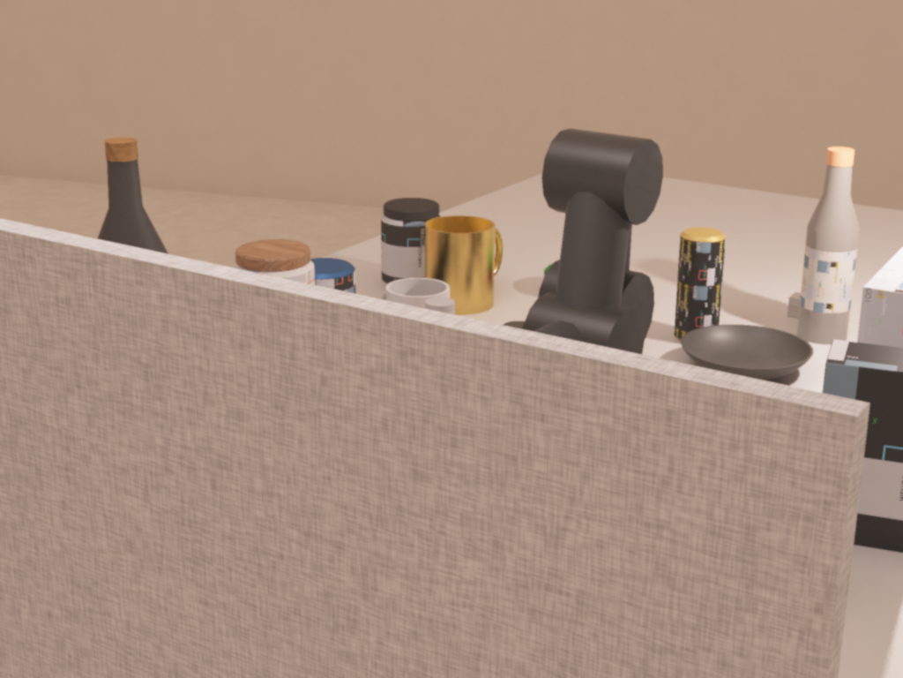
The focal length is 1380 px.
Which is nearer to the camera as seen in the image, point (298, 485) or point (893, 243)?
point (298, 485)

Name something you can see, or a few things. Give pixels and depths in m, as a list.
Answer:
- can (698, 279): 1.628 m
- bottle (830, 256): 1.629 m

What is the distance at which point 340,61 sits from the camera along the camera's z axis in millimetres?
4899

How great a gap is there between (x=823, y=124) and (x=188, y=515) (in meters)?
3.885

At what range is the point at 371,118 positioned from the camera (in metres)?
4.934

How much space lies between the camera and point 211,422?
0.890 m

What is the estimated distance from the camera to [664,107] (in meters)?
4.606

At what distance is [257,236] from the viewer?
15.298 ft

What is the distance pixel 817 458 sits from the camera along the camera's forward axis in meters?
0.666

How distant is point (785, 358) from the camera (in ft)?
5.230

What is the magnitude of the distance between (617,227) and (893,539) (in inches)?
13.96

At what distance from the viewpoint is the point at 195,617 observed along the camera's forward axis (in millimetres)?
954

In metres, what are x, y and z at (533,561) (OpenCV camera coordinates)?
(0.046, 0.125, 0.778)

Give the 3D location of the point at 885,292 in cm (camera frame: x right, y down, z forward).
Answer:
(42.3, -4.5, 134.8)

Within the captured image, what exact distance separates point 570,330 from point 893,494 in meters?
0.310

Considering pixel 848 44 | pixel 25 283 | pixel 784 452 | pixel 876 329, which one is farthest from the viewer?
pixel 848 44

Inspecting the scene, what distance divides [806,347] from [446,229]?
1.622 ft

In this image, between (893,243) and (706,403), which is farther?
(893,243)
